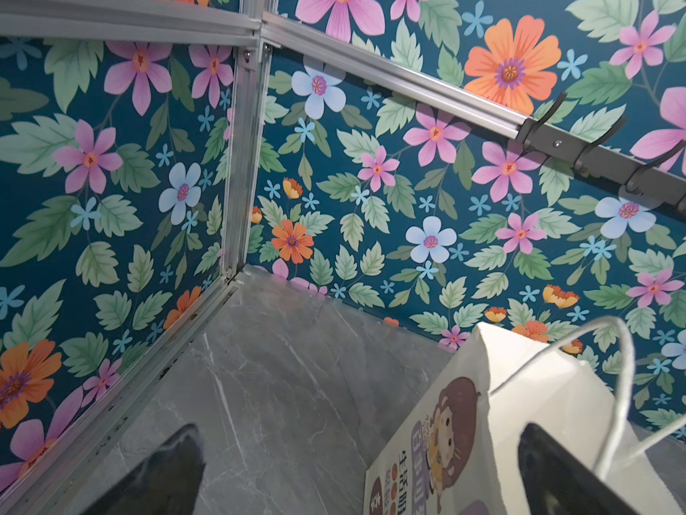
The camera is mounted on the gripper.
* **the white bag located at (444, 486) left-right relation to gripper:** right
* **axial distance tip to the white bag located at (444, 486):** 8 cm
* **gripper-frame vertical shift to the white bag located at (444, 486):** down: 15 cm
